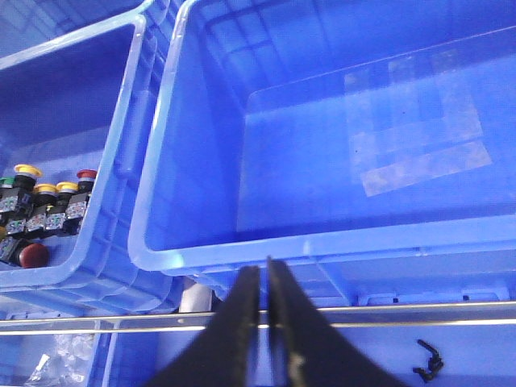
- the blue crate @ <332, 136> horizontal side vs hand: right
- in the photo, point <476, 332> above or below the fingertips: below
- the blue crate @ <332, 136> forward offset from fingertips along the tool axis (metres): 0.380
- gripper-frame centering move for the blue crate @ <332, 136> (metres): 0.089 right, then 0.045 down
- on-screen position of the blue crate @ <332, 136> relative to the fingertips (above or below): above
